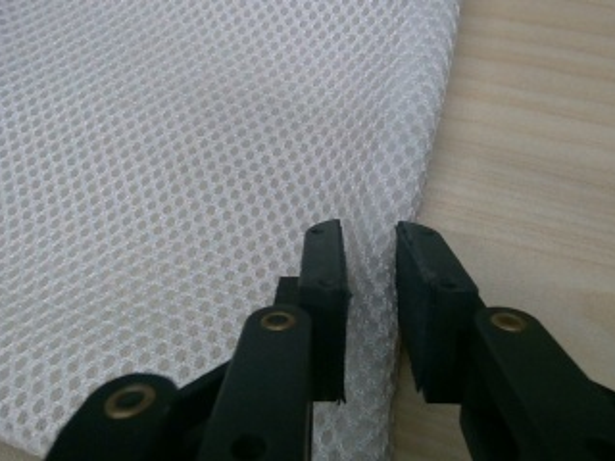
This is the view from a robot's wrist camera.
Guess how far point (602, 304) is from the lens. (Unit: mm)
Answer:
109 mm
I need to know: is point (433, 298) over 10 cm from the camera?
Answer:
no
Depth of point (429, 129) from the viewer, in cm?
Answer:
11 cm
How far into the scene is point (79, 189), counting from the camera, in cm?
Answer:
11 cm
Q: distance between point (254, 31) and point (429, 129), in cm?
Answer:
7 cm
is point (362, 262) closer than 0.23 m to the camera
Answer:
yes
